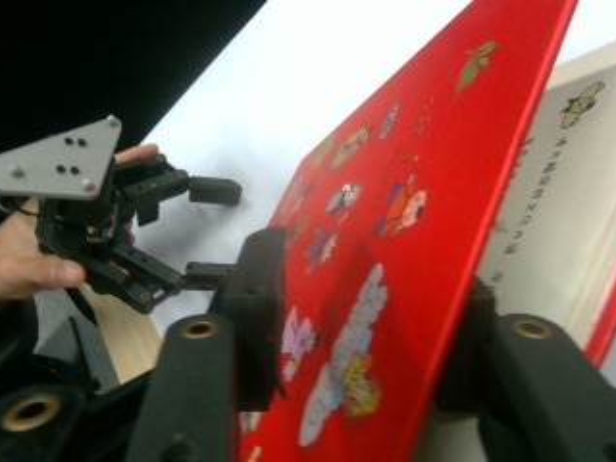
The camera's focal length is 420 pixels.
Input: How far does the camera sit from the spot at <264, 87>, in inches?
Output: 15.5 in
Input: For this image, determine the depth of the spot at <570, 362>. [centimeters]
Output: 6.2 cm
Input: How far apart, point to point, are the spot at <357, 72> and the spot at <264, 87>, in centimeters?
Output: 9.7 cm
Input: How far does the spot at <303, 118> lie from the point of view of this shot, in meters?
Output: 0.349 m
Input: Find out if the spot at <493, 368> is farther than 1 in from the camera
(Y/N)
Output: Y
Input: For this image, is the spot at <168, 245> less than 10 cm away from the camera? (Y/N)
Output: N
